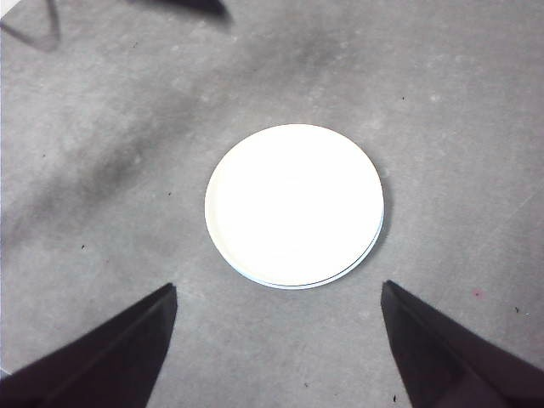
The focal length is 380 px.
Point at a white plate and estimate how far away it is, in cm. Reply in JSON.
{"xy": [293, 210], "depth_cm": 45.7}
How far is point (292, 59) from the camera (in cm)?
59.5
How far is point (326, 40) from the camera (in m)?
0.61
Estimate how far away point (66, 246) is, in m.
0.48
